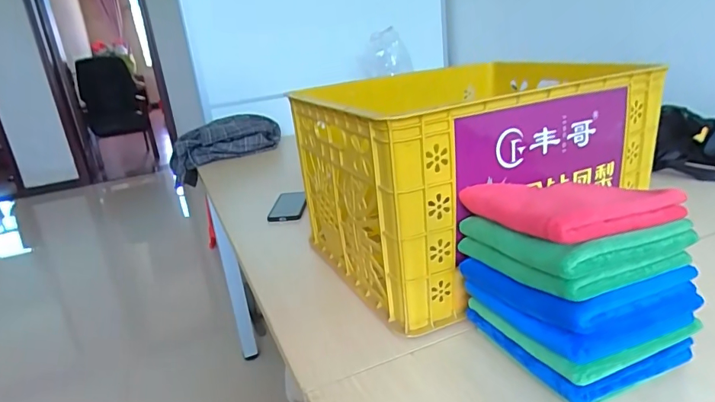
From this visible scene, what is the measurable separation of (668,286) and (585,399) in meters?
0.139

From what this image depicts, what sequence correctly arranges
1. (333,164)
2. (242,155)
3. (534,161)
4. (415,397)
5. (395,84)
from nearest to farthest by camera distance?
(415,397)
(534,161)
(333,164)
(395,84)
(242,155)

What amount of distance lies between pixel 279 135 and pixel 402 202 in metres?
1.478

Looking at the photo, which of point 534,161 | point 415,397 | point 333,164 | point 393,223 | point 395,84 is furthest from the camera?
point 395,84

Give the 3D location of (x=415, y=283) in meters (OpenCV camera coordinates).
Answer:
(0.073, 0.105, 0.592)

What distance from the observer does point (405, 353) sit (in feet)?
1.876

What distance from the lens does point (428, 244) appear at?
0.573 metres

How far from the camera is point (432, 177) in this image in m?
0.546

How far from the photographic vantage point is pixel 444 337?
59.4 cm

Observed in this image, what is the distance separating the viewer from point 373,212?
23.79 inches

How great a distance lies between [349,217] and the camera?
2.261ft

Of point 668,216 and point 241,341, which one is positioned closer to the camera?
point 668,216

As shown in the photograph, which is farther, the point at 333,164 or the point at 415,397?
the point at 333,164

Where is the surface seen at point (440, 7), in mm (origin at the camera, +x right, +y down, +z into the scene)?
(369, -866, 2082)

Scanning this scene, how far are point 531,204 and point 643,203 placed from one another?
10.5 cm

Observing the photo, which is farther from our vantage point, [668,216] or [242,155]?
[242,155]

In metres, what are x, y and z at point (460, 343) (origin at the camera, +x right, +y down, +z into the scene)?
(0.127, 0.176, 0.573)

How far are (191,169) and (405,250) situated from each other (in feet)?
4.658

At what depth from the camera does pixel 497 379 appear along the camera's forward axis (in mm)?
510

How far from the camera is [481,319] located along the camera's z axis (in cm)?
56.3

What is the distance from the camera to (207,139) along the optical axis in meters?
1.705

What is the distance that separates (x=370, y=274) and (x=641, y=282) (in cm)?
33.7

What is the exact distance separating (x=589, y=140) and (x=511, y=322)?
301 millimetres
